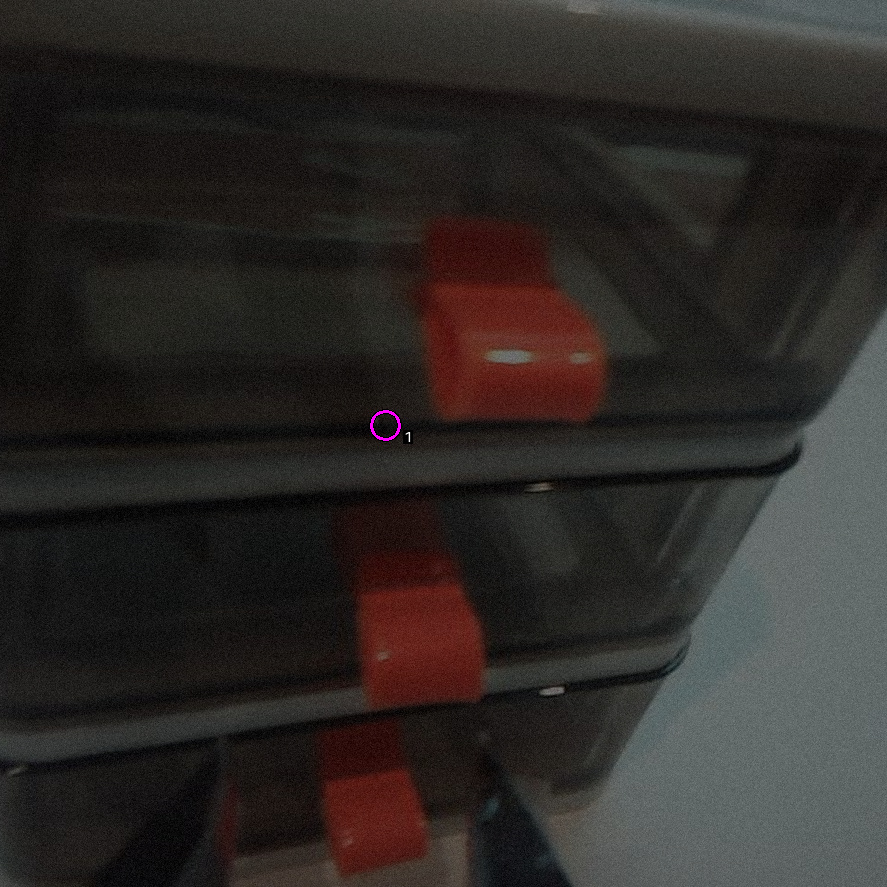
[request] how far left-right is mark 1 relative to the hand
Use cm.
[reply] Probably 0.2cm right.
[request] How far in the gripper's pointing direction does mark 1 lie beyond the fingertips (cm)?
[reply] About 3.1cm along the axis.
